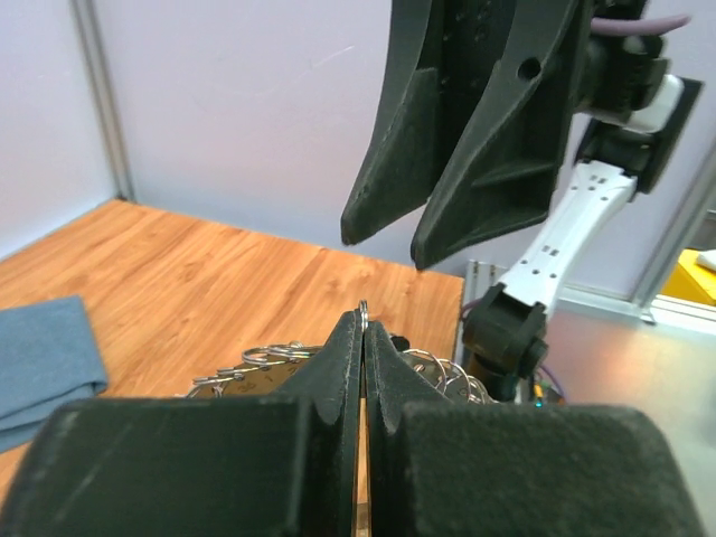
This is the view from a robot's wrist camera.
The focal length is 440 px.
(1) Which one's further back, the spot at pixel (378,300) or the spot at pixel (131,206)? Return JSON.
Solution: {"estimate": "spot at pixel (131,206)"}
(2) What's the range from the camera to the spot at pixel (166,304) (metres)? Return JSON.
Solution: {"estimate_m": 0.631}
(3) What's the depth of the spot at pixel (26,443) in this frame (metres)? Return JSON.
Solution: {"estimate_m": 0.438}
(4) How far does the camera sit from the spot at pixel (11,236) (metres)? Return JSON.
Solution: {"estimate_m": 0.707}
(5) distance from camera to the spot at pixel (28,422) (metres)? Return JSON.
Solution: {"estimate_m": 0.441}
